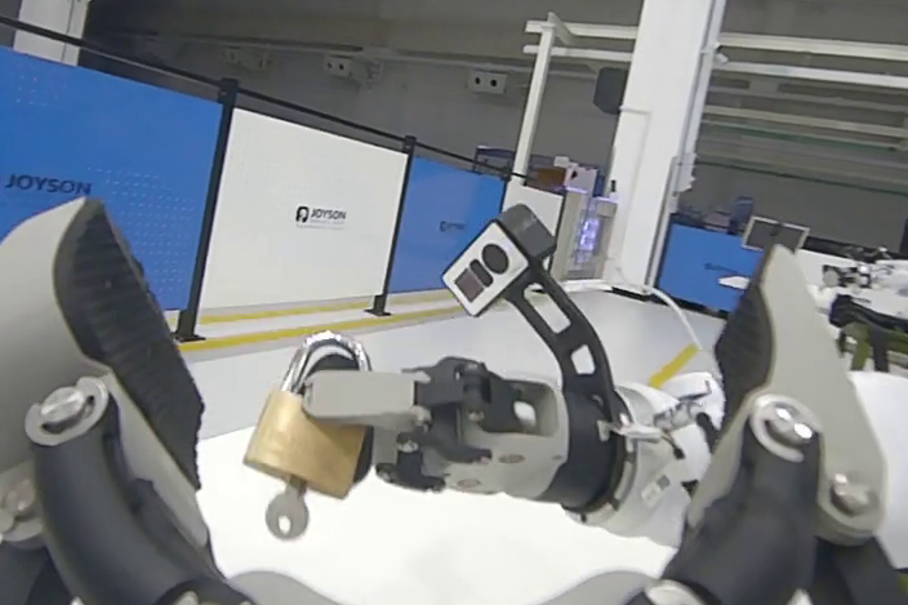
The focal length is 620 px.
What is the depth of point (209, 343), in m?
2.609
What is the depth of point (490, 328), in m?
4.028
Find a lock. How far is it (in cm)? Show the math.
Pixel: (296, 449)
Endpoints: (259, 419), (361, 453)
Size in pixels = √((361 − 259)² + (453 − 419)²) = 108 px
Real size ≈ 4.8 cm
Distance from the camera = focal length × real size / size in pixels = 620 × 4.8 / 108 = 27.6 cm
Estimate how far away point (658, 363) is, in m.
3.932
